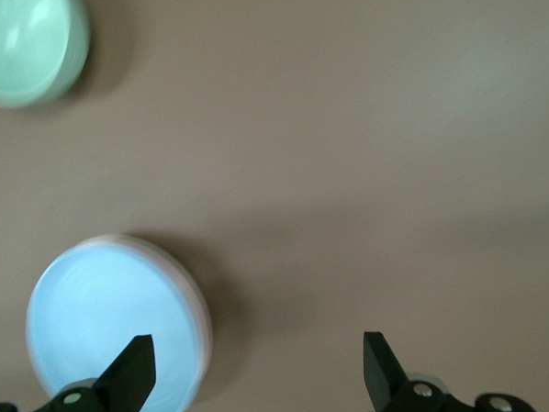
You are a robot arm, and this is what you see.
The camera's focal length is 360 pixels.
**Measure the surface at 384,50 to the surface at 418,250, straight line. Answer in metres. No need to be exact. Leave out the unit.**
0.19

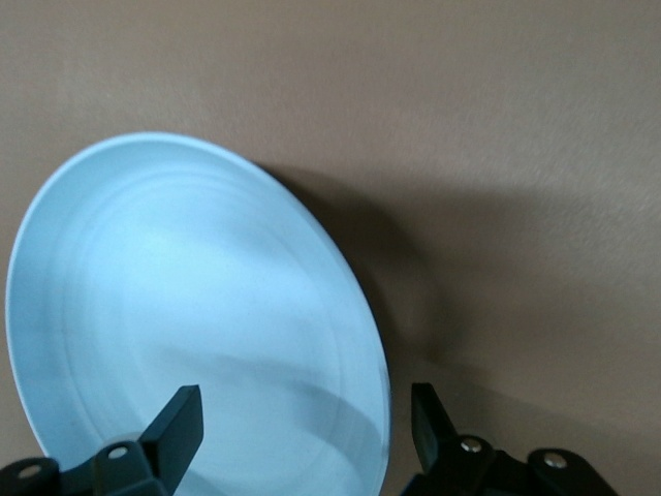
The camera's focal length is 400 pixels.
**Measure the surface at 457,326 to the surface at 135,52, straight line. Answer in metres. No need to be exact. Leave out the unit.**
0.20

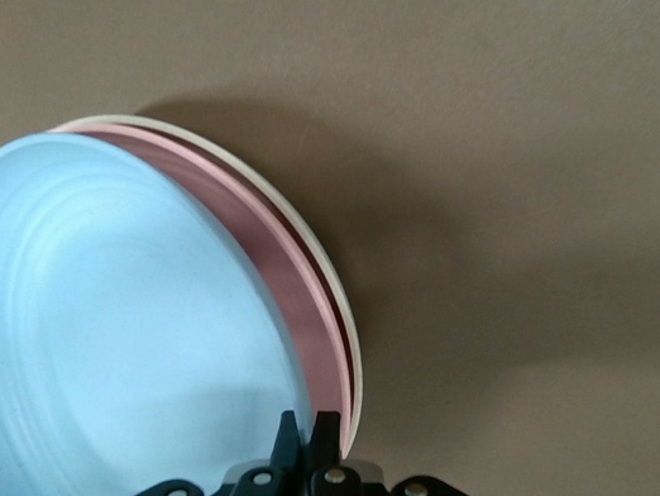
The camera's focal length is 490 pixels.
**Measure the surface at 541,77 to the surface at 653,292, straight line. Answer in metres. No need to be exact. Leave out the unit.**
0.08

